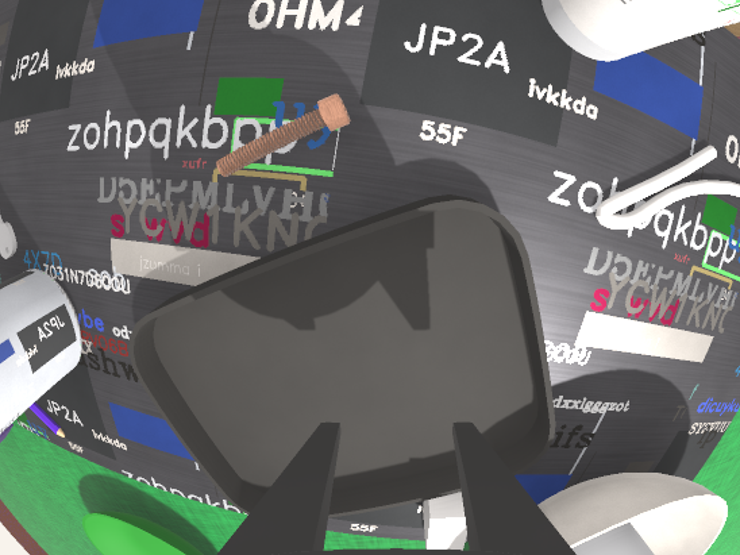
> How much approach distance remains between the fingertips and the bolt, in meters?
roughly 0.032 meters
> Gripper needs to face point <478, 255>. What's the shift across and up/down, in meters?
0.032 meters right and 0.052 meters up
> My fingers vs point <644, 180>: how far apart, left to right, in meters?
0.109 meters right
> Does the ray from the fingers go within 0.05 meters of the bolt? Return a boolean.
false
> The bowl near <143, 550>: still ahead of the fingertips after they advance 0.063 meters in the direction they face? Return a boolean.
false
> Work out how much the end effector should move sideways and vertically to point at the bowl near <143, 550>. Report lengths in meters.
0.239 meters left and 0.220 meters down
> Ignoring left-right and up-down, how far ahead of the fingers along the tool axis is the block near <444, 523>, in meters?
roughly 0.008 meters
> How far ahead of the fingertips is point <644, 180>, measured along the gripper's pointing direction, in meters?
roughly 0.042 meters
